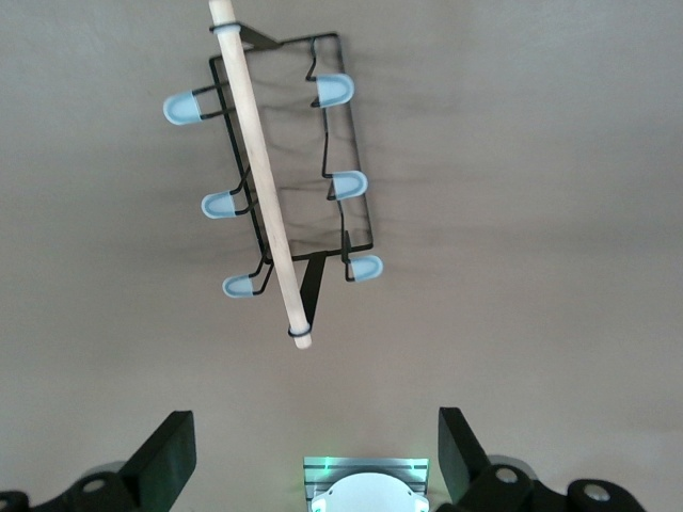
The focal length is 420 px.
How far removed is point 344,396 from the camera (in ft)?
1.906

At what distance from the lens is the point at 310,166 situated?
45.1 cm

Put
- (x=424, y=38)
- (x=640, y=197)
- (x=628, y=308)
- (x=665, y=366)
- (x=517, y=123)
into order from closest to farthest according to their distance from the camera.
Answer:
(x=424, y=38) → (x=517, y=123) → (x=640, y=197) → (x=628, y=308) → (x=665, y=366)

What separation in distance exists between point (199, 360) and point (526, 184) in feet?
1.533

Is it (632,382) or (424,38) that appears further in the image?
(632,382)

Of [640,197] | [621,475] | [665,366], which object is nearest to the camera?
[640,197]

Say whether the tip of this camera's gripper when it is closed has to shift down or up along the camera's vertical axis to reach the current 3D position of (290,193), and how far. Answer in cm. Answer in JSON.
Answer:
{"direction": "up", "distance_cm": 13.7}

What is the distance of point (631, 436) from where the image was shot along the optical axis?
60.1 cm

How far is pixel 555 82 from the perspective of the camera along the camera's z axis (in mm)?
411

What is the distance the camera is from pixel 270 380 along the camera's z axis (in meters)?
0.572

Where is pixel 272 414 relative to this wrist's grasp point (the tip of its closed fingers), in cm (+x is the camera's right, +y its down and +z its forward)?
(-9.4, 16.1, 43.4)

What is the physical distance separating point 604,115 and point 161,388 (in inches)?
25.33

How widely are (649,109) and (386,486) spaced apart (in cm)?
59.4

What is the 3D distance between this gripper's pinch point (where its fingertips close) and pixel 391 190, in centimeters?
33.3

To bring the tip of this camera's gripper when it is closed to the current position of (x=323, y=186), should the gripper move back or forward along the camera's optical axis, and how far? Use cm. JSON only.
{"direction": "forward", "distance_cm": 29.5}

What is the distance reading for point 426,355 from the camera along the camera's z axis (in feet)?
1.802

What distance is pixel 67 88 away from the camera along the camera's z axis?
422 mm

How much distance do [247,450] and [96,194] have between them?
422mm

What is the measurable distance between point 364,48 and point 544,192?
24.8 cm

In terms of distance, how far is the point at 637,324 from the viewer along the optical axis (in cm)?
52.3

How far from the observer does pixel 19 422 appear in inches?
24.22

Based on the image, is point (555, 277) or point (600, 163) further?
point (555, 277)

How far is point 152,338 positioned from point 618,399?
0.647 meters

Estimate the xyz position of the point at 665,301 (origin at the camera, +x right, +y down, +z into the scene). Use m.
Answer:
(0.398, 0.051, 0.509)

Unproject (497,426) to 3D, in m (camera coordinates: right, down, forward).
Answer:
(0.223, 0.241, 0.598)

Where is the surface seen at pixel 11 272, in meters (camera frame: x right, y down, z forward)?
(-0.416, 0.015, 0.511)

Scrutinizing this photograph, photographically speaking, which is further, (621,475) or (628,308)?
(621,475)
